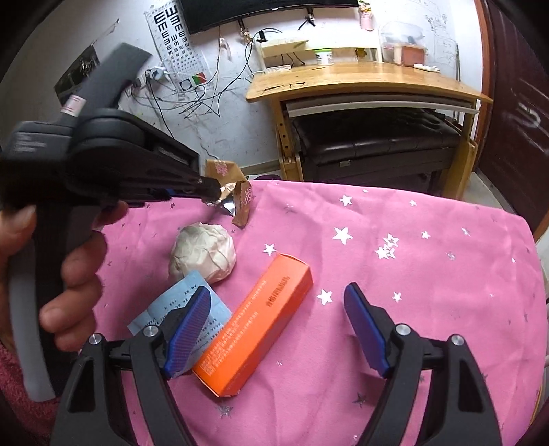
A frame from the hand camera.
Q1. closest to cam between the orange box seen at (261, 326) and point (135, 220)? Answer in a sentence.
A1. Of the orange box seen at (261, 326) and point (135, 220), the camera is closer to the orange box seen at (261, 326).

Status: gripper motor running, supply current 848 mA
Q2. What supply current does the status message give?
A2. The supply current is 848 mA.

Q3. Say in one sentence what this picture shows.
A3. A hand holds a black gripper over a pink, star-patterned surface with an orange box, a light blue item and a crumpled white ball on it.

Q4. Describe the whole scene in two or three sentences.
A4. In the foreground, a black hand-held gripper is open above a pink cloth with silver stars, where a few small items lie close together. Behind it is a wooden desk with a dark padded seat tucked underneath. The pale wall at the back has hanging cables and a white power strip, and there is a dark brown door on the right.

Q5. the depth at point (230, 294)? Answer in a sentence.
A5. Point (230, 294) sits 14.6 centimetres from the camera.

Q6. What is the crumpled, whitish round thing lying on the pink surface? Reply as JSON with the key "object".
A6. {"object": "what looks like a crumpled ball of paper"}

